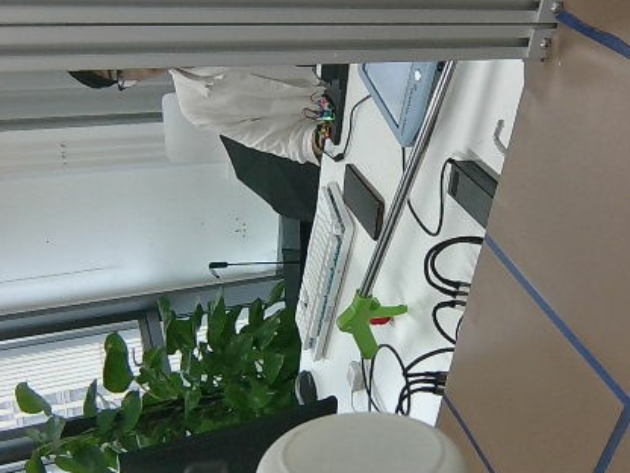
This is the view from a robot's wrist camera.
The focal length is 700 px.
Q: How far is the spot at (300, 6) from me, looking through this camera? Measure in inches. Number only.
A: 19.3
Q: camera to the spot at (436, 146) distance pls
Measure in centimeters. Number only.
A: 95.3
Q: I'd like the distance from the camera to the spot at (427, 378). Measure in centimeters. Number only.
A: 96.1
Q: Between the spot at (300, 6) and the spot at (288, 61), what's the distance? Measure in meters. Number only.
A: 0.039
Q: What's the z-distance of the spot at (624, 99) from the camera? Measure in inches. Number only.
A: 20.0
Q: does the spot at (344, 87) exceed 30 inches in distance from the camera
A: yep
